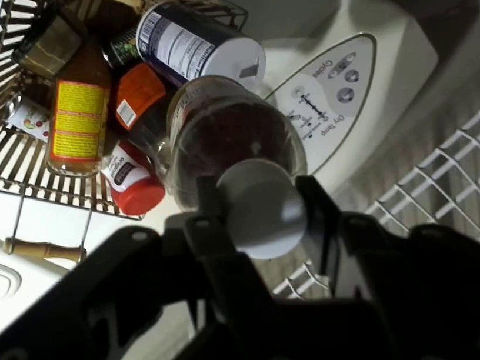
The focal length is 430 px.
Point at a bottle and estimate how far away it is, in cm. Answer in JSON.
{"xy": [85, 80], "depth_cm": 52.0}
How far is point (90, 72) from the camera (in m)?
0.53
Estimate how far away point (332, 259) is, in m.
0.13
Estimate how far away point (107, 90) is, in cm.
54.2
